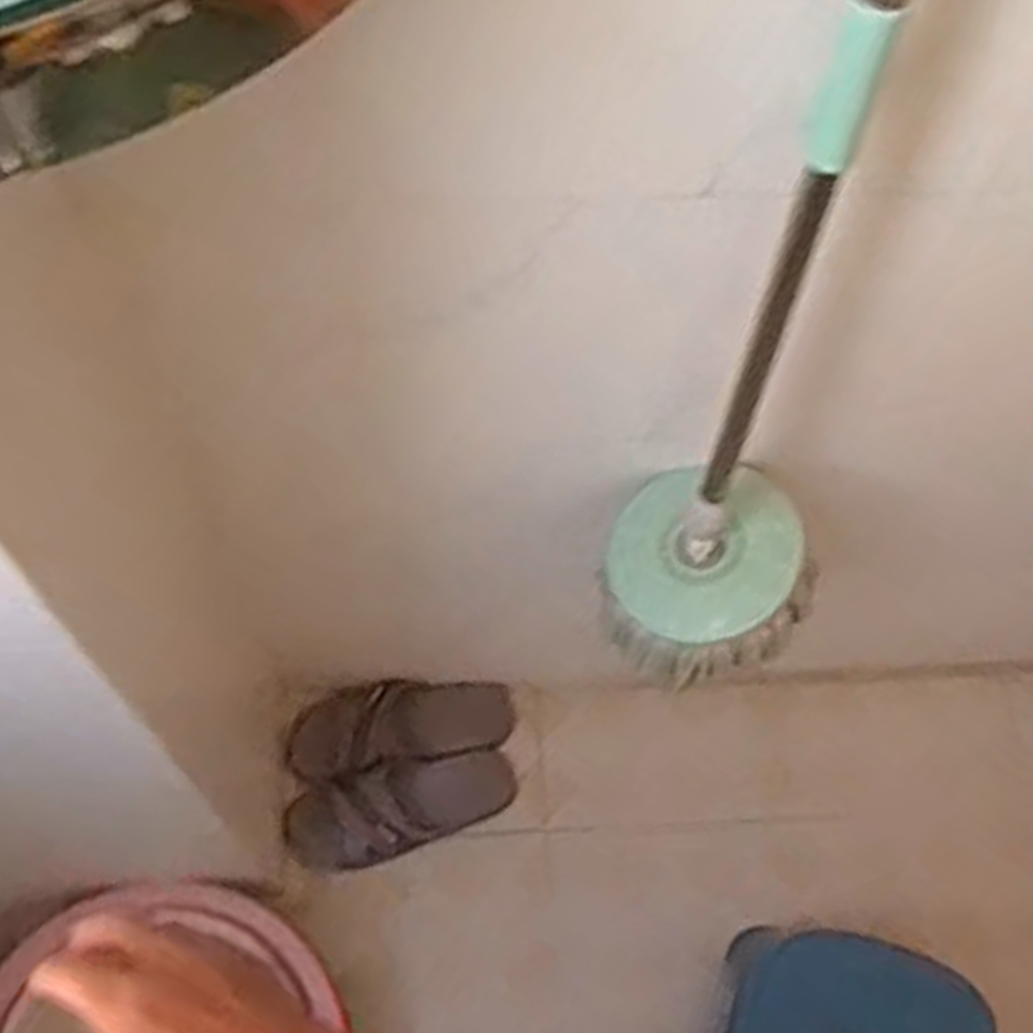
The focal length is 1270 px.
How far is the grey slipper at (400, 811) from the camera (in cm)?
148.1
